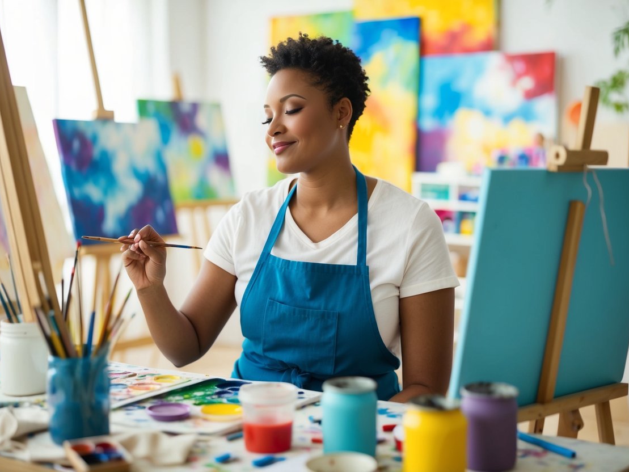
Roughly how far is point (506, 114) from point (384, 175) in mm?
808

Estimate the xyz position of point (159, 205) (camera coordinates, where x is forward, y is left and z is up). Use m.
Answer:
(3.81, 0.78, 0.16)

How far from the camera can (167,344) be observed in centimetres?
192

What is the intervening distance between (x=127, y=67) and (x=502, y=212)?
3.73 metres

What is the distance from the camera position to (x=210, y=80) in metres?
5.20

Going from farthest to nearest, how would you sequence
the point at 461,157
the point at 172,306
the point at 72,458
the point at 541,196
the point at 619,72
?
the point at 461,157 → the point at 619,72 → the point at 172,306 → the point at 541,196 → the point at 72,458

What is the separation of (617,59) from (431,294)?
257 cm

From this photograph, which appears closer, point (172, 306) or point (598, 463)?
point (598, 463)

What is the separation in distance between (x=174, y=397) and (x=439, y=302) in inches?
26.5

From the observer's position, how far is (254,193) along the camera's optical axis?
6.87 feet

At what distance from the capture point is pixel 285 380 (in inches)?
72.4

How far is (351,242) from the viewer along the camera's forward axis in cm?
188

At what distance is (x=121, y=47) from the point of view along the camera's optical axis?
4518mm

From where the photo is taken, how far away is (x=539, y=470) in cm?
115

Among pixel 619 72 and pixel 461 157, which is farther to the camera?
pixel 461 157

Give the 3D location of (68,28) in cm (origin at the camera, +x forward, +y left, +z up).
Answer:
(404, 132, 112)

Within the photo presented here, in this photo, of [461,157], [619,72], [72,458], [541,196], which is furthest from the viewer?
[461,157]

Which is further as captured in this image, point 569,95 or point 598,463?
point 569,95

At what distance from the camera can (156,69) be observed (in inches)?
191

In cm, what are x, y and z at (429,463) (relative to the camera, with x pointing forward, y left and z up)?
(105, -16, -32)

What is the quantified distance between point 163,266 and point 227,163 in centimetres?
283

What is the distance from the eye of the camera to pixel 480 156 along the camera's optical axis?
415 centimetres

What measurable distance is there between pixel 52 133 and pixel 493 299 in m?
3.25
